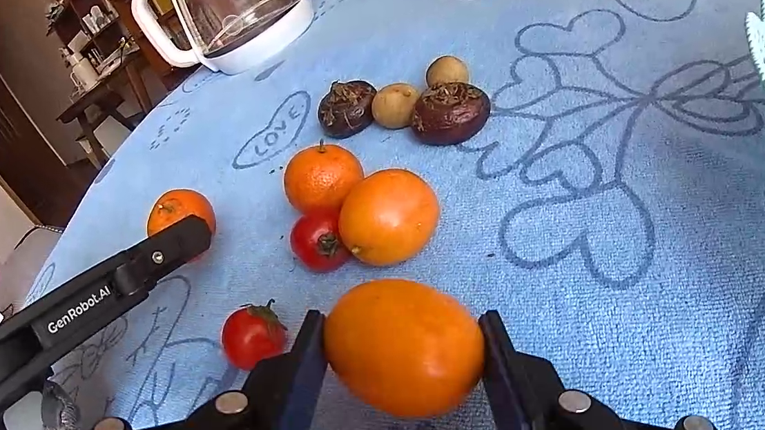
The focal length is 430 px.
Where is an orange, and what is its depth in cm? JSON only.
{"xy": [405, 348], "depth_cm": 9.8}
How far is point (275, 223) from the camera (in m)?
0.232
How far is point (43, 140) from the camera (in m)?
3.311
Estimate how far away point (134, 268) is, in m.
0.123
